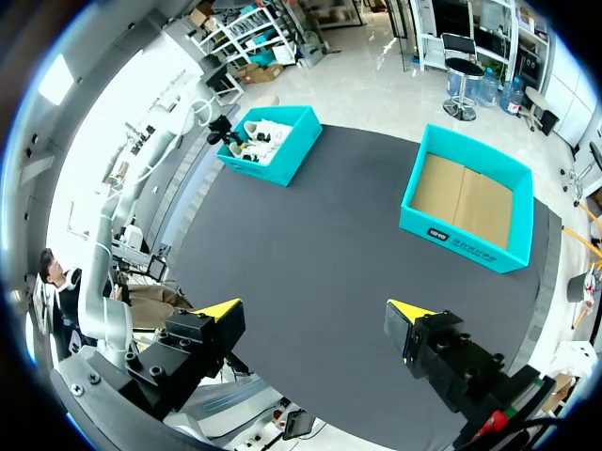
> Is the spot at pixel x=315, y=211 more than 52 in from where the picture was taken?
No.
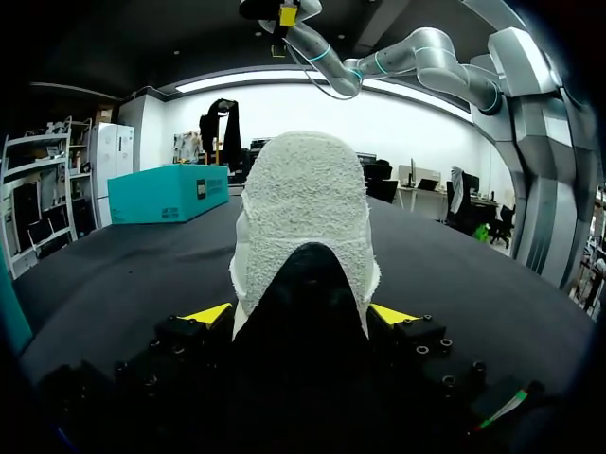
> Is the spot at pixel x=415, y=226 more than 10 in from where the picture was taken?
Yes.
